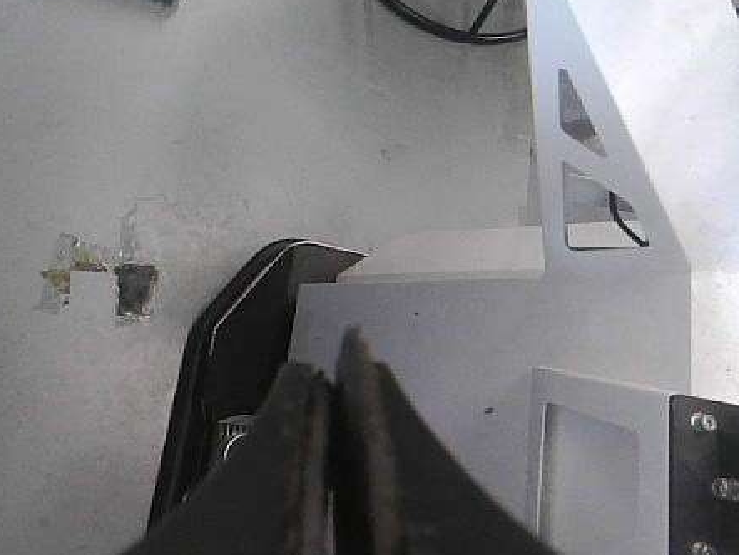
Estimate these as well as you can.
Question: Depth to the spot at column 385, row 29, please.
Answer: Approximately 123.8 cm

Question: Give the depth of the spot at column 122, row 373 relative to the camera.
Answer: Approximately 99.2 cm

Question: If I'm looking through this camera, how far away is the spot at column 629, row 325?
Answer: Approximately 51.1 cm

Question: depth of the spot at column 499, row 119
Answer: Approximately 128.7 cm

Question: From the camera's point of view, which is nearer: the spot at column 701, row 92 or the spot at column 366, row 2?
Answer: The spot at column 701, row 92

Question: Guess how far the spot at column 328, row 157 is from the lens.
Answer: Approximately 115.7 cm

